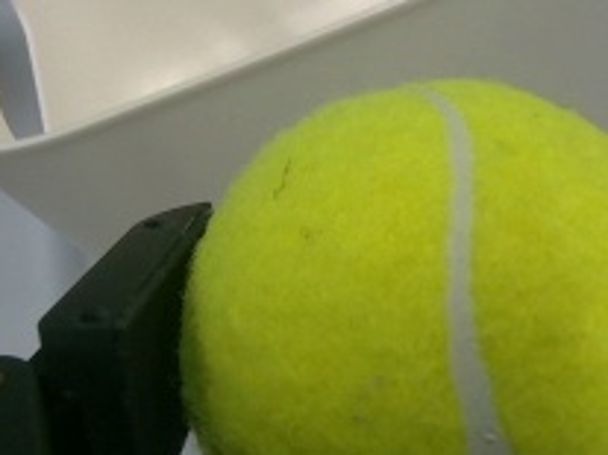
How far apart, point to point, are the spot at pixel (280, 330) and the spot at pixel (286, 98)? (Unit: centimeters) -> 8.1
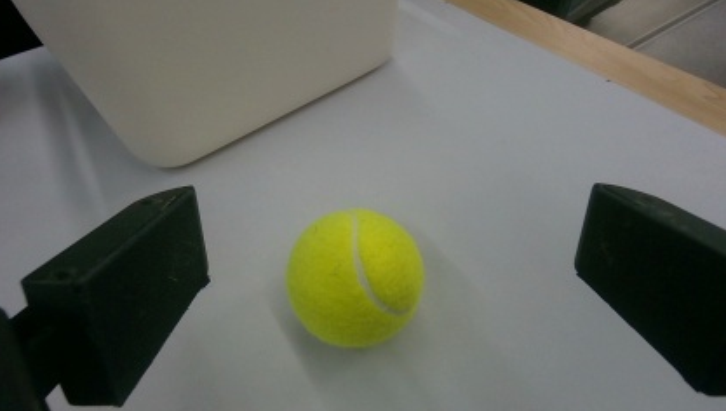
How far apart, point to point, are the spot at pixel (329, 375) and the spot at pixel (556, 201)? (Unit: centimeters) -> 17.9
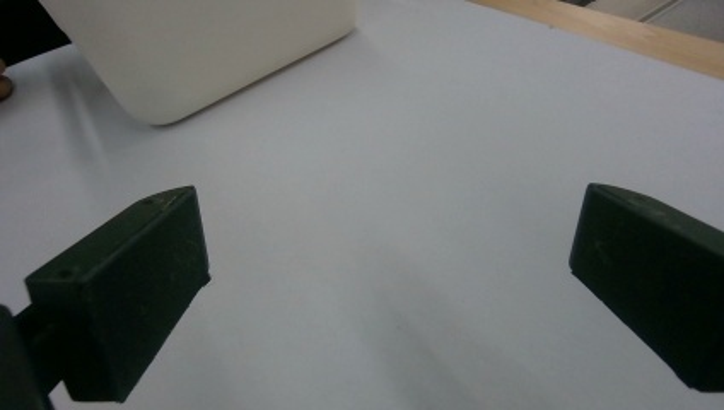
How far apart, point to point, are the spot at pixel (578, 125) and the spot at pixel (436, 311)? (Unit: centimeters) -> 17.6
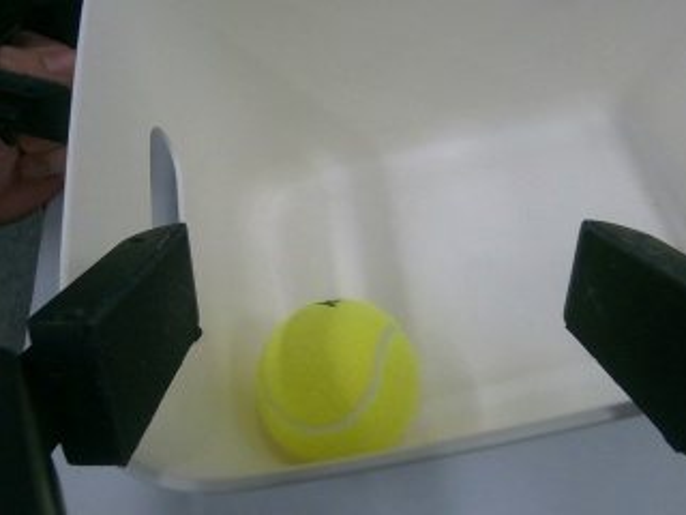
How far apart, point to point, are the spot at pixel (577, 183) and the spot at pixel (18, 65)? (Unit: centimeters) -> 28.8
